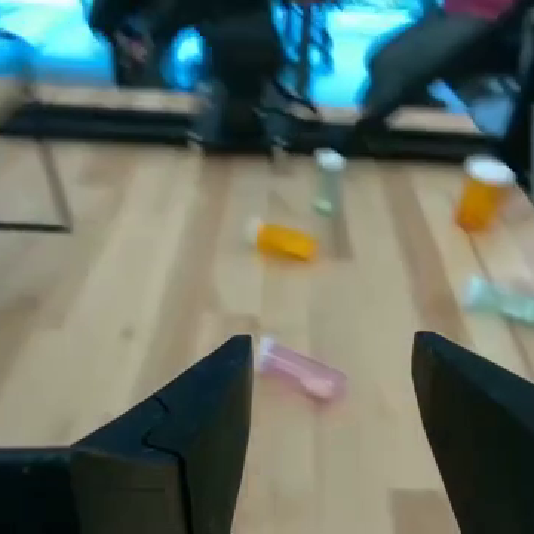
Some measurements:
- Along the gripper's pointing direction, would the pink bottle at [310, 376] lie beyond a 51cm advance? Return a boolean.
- false
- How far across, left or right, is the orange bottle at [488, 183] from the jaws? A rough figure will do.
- right: 19cm
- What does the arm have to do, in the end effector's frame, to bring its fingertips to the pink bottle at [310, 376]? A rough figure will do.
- right: 1cm, then down: 14cm, then forward: 21cm
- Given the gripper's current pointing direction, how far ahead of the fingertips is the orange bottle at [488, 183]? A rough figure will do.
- 40cm
